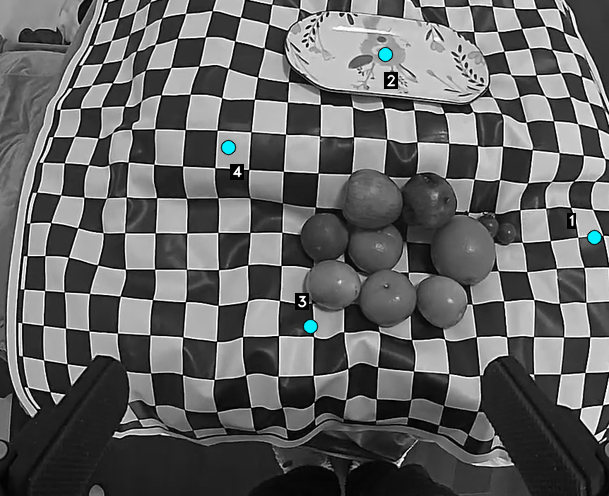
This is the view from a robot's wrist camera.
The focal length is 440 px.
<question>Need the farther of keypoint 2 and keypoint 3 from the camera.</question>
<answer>keypoint 2</answer>
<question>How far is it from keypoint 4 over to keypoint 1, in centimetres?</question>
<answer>47.9</answer>
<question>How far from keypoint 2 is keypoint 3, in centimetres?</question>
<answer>37.2</answer>
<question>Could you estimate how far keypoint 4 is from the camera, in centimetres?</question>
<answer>47.5</answer>
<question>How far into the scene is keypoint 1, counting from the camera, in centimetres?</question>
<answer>48.0</answer>
